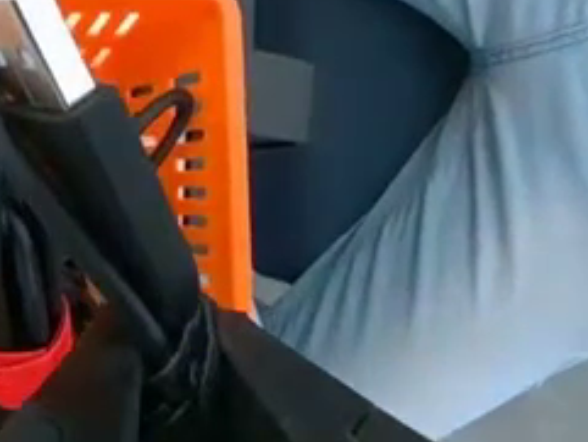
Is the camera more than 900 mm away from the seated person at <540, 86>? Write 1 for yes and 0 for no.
0
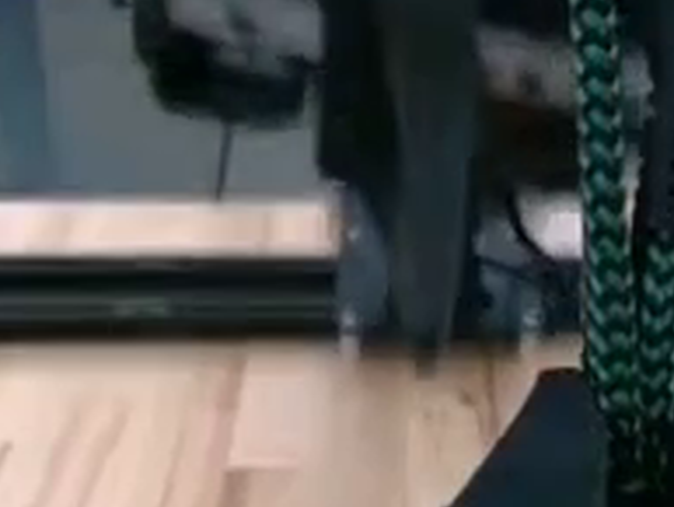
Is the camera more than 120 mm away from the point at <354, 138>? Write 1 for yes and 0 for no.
1
